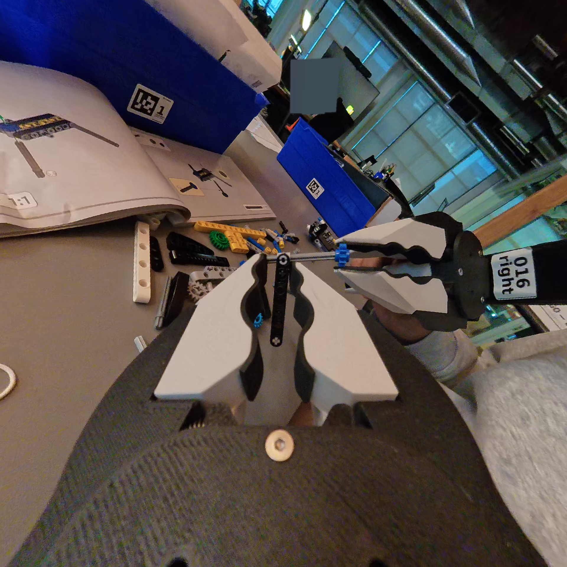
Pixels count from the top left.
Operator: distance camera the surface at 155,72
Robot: 22.3 cm from the camera.
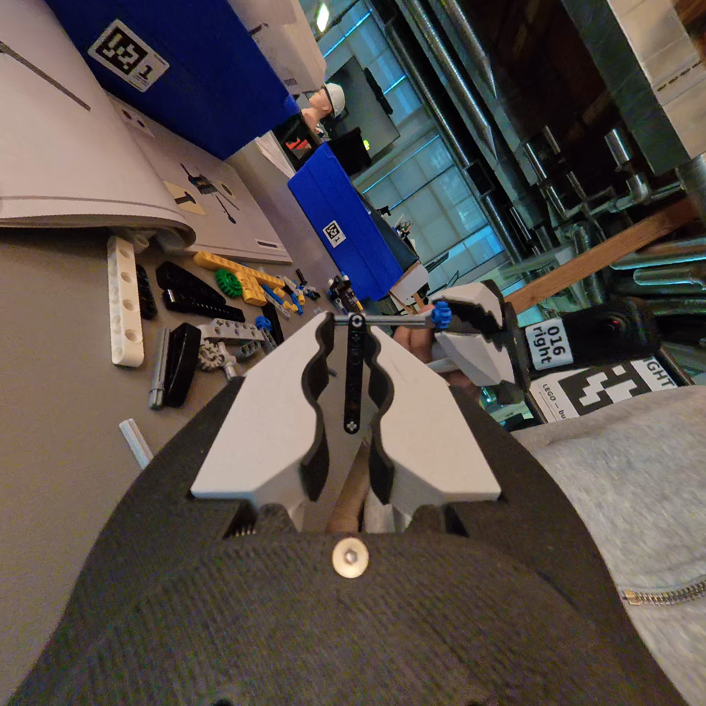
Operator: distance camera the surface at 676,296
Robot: 279.8 cm from the camera.
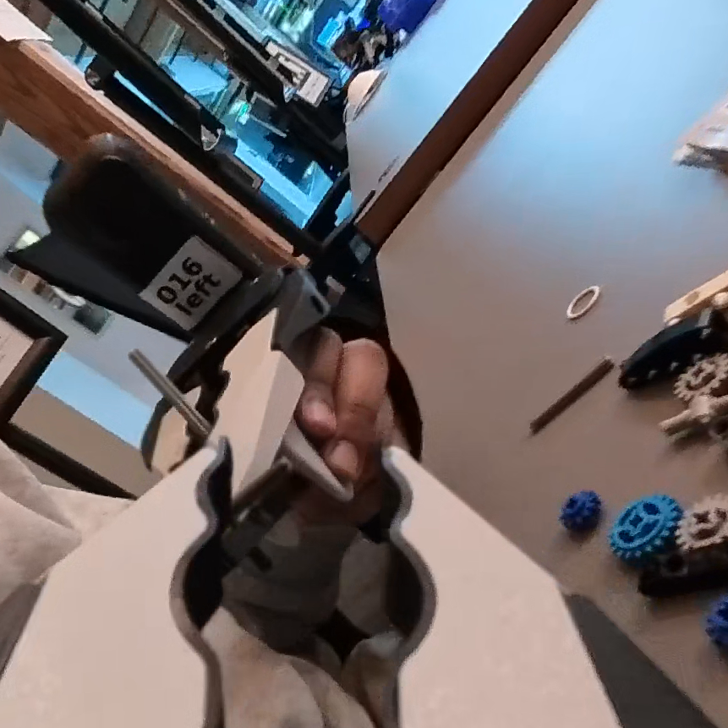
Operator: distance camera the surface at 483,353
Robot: 38.0 cm from the camera.
